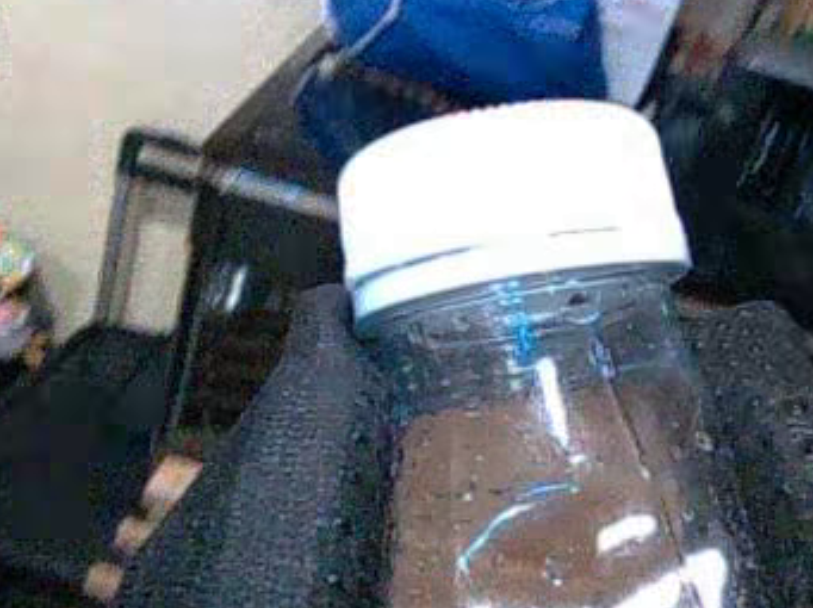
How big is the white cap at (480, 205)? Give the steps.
Physical size ≈ 3.0 cm
Edge pixels: (341, 224), (667, 180)
Apparent size = √((667 - 341)² + (224 - 180)²) = 329 px
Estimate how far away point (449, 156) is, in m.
0.081
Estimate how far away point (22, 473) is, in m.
0.956
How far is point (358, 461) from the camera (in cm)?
7.5
